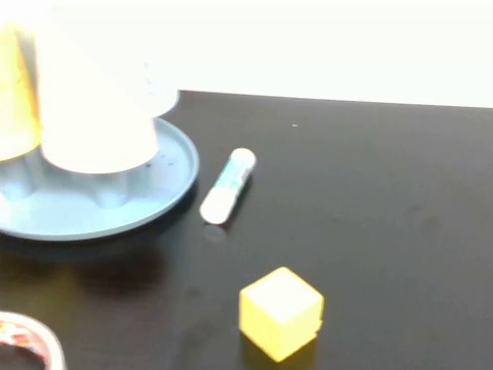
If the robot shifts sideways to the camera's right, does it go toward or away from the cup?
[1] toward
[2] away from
2
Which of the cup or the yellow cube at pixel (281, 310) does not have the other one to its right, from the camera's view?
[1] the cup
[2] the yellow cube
2
